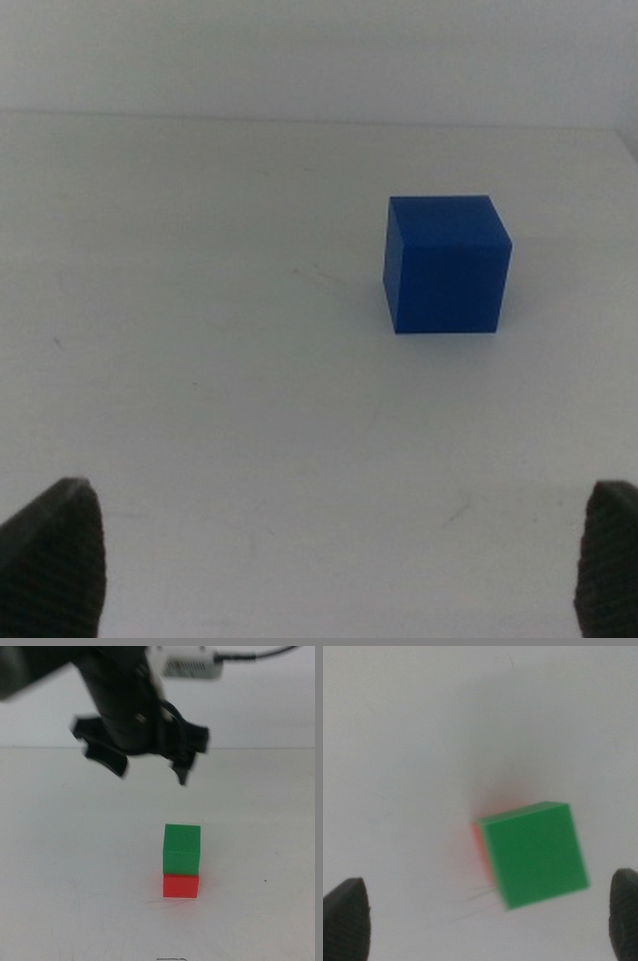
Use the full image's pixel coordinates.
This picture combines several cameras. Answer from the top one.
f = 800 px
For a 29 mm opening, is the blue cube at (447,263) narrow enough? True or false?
false
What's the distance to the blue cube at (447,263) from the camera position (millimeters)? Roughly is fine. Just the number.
376
